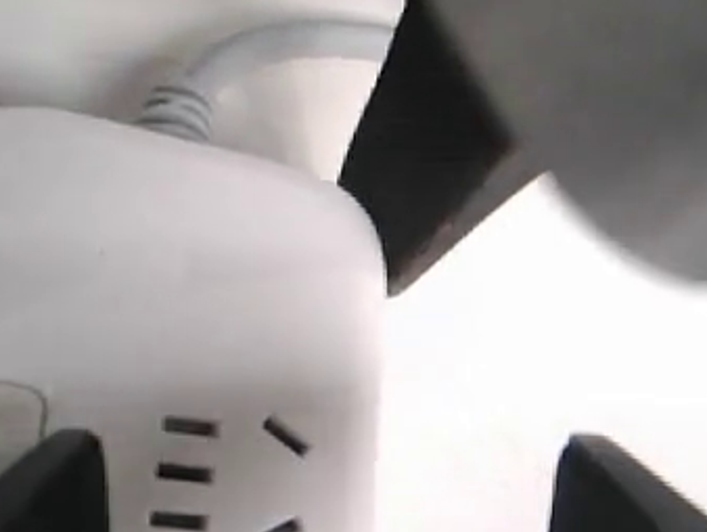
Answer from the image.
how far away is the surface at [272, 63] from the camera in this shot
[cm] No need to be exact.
19
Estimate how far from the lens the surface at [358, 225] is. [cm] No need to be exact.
16
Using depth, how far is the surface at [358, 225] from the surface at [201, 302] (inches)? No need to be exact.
1
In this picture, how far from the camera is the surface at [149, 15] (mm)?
185
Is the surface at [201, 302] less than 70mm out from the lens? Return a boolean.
false
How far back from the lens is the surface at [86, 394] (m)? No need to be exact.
0.13
